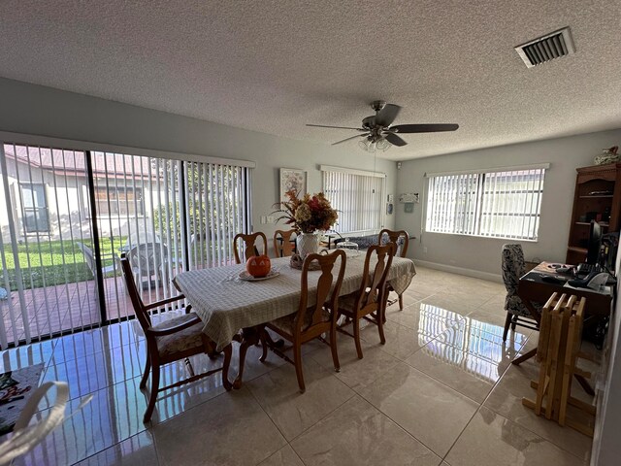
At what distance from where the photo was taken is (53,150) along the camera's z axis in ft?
8.29

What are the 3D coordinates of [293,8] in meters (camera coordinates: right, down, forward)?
(-0.09, -1.23, 1.45)

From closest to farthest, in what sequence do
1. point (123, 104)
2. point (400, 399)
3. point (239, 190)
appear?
point (400, 399)
point (123, 104)
point (239, 190)

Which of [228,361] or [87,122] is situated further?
[87,122]

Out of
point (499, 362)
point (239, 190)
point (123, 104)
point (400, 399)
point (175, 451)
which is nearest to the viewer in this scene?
point (175, 451)

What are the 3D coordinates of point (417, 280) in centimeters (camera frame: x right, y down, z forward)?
(191, 84, 470)

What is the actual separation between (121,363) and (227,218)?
1.99 m

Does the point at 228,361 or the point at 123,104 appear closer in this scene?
the point at 228,361

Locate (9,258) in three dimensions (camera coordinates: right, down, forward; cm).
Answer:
(-276, 24, 241)

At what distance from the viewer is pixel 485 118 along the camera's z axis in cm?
311

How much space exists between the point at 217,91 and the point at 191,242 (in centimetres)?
182

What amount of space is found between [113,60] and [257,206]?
2.27 meters

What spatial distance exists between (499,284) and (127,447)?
17.1 feet

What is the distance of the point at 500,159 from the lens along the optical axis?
4496mm

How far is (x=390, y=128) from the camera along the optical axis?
8.35 feet

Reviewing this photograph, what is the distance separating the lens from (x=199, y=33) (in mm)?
1664

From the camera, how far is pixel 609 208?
3.45 meters

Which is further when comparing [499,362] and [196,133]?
[196,133]

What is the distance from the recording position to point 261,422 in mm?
1711

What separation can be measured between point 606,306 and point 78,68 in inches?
174

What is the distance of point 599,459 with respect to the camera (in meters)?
1.16

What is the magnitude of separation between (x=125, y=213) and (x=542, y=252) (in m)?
5.91

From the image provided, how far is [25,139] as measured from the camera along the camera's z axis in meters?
2.35
